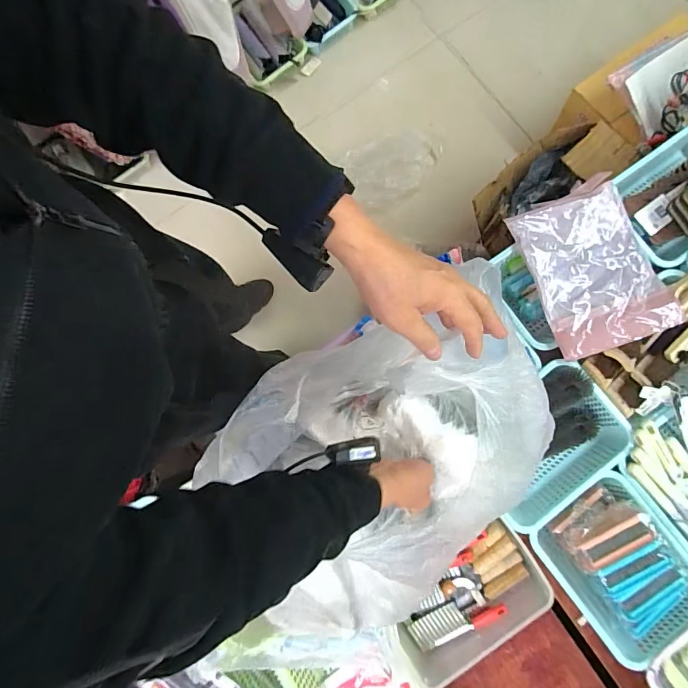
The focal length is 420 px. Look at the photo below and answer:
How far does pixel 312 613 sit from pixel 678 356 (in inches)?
33.46

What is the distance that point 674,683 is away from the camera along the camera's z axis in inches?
31.46

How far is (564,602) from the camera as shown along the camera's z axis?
0.865 metres

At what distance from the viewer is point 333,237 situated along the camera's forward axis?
35.4 cm

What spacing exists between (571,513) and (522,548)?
12.0 cm

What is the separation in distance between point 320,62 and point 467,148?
26.86 inches

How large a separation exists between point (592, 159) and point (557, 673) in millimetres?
1217

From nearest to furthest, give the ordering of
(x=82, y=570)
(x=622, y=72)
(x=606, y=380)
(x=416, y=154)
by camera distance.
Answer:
(x=82, y=570), (x=606, y=380), (x=622, y=72), (x=416, y=154)

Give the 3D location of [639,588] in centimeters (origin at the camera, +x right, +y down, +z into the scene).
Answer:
(52.8, 43.1, 74.2)

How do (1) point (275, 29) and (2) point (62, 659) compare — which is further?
(1) point (275, 29)

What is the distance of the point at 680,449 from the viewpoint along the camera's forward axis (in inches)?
31.88

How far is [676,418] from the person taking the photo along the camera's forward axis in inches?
31.48

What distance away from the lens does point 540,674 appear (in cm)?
88.3

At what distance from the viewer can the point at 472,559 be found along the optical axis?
0.849 metres

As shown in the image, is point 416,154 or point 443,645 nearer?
point 443,645

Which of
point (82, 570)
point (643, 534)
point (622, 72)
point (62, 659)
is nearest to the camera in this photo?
point (62, 659)

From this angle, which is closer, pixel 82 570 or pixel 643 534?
pixel 82 570

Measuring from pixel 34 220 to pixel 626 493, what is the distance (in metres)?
0.981

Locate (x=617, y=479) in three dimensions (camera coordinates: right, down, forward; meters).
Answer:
(0.542, 0.263, 0.810)

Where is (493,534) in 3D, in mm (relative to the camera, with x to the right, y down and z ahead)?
(302, 375, 849)

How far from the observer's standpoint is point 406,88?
1.648 meters

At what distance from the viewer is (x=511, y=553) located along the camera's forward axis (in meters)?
0.860

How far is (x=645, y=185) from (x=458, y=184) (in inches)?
33.32
